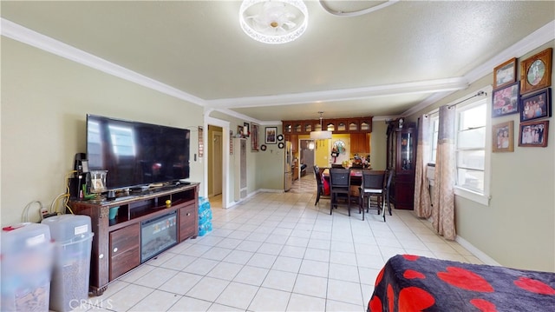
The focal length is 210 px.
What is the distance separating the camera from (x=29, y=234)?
1469mm

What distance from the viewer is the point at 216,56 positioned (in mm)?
2221

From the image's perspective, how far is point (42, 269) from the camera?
148cm

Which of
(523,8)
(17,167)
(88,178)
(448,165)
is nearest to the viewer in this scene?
(523,8)

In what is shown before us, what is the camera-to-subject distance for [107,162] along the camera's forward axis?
2.16m

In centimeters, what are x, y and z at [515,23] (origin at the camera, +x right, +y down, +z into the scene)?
(188, -104, 163)

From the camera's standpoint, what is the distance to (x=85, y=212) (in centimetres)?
193

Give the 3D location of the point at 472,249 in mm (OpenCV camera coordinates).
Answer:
(2545, 1224, 2695)

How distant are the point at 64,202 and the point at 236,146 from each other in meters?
3.57

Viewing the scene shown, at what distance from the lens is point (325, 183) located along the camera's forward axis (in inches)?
204

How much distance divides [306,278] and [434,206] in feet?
8.64

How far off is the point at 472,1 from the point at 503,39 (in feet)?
2.93

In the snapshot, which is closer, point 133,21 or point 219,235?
point 133,21

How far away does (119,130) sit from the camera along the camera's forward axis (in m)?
2.27

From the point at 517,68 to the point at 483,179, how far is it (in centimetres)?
132

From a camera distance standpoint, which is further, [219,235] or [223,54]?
[219,235]

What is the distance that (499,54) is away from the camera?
2.13 metres

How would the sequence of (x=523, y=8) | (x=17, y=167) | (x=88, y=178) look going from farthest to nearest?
(x=88, y=178) > (x=17, y=167) > (x=523, y=8)

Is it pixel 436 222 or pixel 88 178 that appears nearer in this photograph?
pixel 88 178

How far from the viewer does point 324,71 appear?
8.56 feet

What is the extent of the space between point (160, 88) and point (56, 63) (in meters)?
1.16

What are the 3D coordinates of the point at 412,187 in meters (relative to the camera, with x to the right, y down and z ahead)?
(3.04, 0.70, 4.66)

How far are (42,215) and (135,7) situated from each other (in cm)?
198
